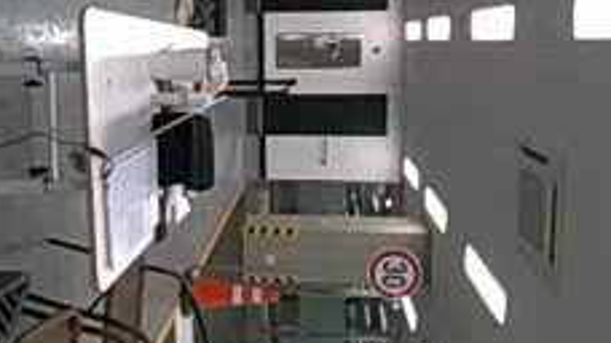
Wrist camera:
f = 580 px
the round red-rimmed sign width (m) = 0.45
